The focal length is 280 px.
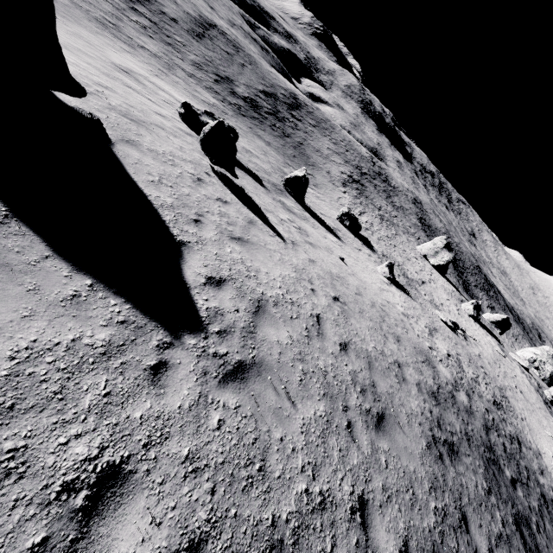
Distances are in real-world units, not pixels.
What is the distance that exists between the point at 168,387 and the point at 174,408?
28 cm

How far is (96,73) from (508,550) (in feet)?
67.7

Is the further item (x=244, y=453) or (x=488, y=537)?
(x=488, y=537)

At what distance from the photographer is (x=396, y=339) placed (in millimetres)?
11547

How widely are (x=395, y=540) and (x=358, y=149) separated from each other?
75.4 metres

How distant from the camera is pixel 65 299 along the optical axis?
11.6 ft

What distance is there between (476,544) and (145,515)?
26.0 feet

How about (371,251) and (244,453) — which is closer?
(244,453)

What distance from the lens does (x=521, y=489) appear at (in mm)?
10758

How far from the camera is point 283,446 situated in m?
4.33

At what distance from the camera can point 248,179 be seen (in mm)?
15234

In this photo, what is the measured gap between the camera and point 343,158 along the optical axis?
55344mm

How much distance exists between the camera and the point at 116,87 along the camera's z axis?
11.5m

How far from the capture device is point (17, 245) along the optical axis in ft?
11.7

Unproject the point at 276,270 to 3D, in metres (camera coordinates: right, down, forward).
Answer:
(-0.01, -0.19, 8.04)

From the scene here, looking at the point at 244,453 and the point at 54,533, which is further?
the point at 244,453

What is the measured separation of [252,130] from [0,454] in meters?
35.5

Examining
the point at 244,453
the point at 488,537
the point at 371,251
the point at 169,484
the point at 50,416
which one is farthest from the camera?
the point at 371,251

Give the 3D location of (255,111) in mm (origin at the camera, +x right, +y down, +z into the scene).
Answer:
(-2809, -21841, 36688)

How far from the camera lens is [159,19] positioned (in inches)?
1239

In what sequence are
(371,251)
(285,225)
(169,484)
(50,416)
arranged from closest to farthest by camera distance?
(50,416) < (169,484) < (285,225) < (371,251)

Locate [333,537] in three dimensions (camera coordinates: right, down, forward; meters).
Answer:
(0.82, 3.75, 3.96)

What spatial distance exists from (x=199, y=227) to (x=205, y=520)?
552 centimetres
